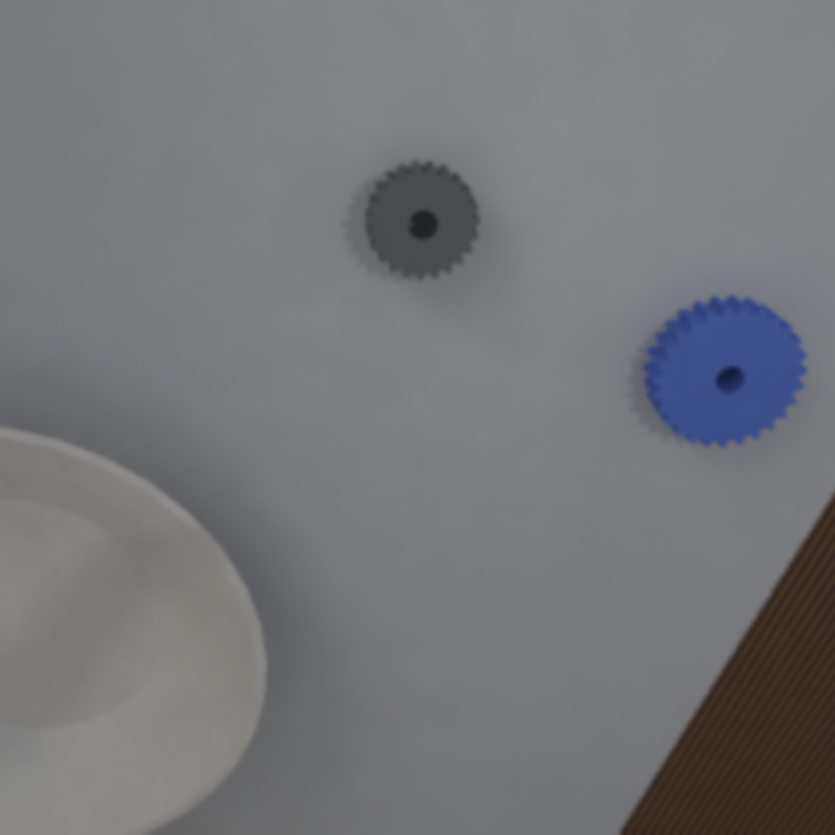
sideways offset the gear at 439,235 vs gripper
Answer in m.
0.017 m to the right
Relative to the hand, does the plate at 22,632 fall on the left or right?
Left
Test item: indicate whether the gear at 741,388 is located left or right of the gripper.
Right
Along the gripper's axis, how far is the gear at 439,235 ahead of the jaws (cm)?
Approx. 16.1 cm
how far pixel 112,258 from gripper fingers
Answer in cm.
Approx. 18.6 cm
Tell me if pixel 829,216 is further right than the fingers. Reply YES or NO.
YES
